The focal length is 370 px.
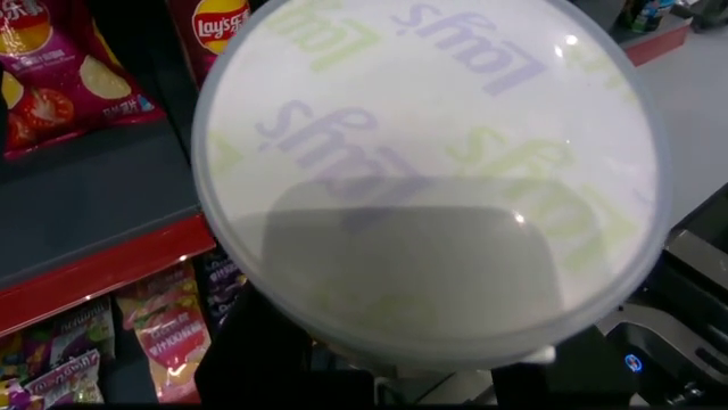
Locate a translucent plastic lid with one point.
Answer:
[427,171]

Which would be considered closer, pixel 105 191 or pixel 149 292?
pixel 105 191

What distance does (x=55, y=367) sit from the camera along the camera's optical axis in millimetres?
628

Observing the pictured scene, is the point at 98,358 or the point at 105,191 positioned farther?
the point at 98,358

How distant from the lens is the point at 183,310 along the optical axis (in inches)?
26.76

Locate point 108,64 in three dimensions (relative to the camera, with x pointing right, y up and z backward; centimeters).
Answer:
(-29.7, 16.8, -43.3)

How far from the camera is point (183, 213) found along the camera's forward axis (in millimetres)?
370

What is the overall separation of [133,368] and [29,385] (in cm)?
14.8

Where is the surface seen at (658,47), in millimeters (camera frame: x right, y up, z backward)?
(537, 295, -680)

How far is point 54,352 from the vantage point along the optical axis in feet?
2.14

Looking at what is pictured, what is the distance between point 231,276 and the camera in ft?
2.47

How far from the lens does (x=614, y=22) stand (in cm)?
66.9

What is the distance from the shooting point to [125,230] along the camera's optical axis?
0.35 meters

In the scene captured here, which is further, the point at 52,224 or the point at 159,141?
the point at 159,141

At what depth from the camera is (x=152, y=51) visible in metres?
0.52

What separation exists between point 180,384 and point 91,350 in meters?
0.17

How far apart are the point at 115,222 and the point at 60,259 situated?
2.06 inches

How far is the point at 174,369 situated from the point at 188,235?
1.311ft
